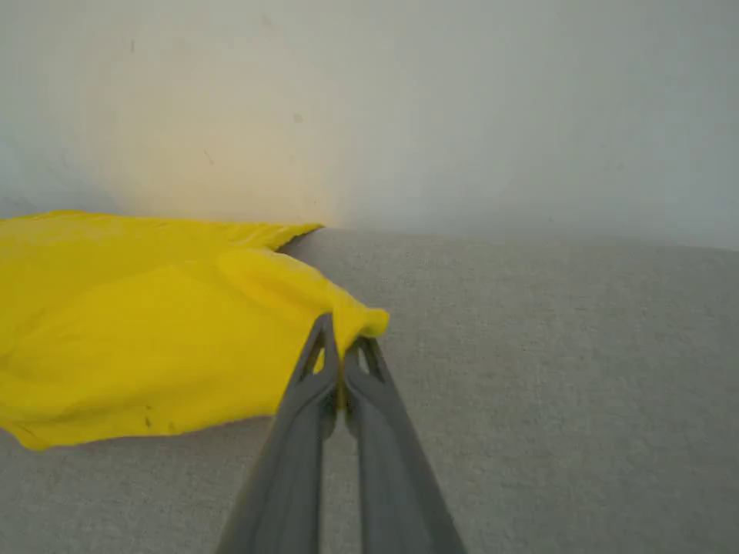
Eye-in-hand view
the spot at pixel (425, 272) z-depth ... 313 millimetres
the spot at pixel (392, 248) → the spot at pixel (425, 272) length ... 41 millimetres
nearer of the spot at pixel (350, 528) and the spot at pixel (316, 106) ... the spot at pixel (350, 528)
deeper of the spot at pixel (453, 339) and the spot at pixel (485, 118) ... the spot at pixel (485, 118)
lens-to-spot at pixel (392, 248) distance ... 337 millimetres
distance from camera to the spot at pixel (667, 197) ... 422 millimetres
